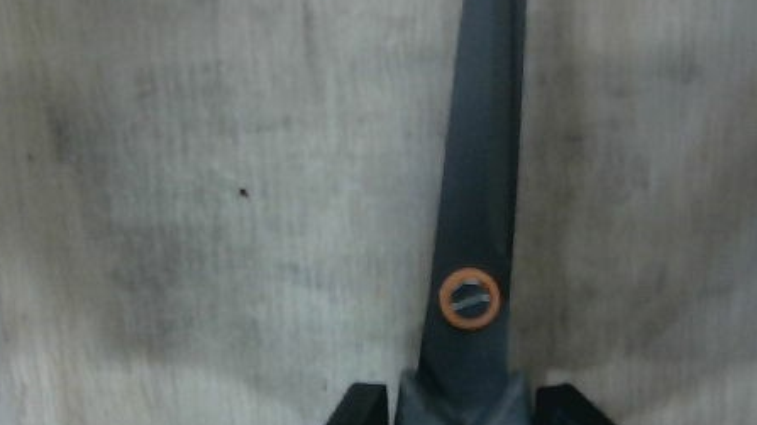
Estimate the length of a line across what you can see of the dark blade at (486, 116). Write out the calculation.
Real size: about 1.2 cm
Endpoints: (449, 114), (518, 118)
Apparent size = sqrt((518 - 449)^2 + (118 - 114)^2) = 69 px
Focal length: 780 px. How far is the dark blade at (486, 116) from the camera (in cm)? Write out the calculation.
Distance = focal length * real size / apparent size = 780 * 1.2 / 69 = 13.6 cm
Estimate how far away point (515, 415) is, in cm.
13.0
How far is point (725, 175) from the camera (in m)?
0.146
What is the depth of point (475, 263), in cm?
13.2
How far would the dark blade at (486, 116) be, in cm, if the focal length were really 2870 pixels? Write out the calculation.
Distance = focal length * real size / apparent size = 2870 * 1.2 / 69 = 49.9 cm
